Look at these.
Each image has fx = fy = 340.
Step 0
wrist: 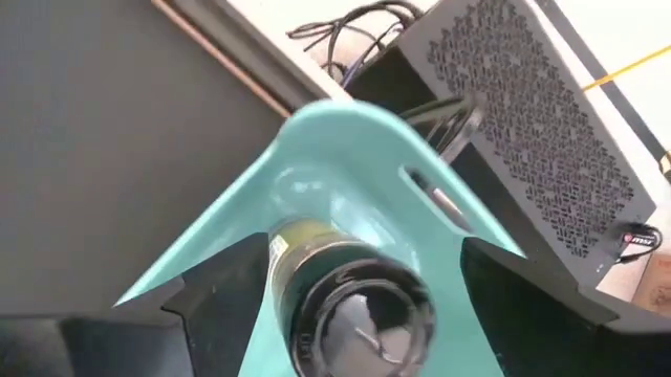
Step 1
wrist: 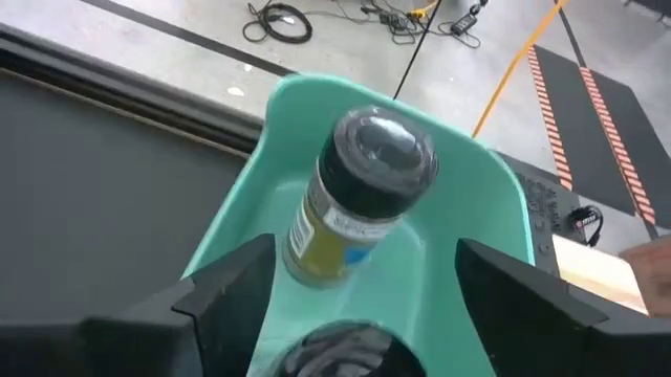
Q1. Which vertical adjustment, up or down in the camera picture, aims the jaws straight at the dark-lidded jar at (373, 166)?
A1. up

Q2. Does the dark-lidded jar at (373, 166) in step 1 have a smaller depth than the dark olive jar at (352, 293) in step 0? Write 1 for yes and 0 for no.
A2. 0

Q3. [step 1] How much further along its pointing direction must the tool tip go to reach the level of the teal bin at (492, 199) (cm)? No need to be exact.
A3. 8 cm

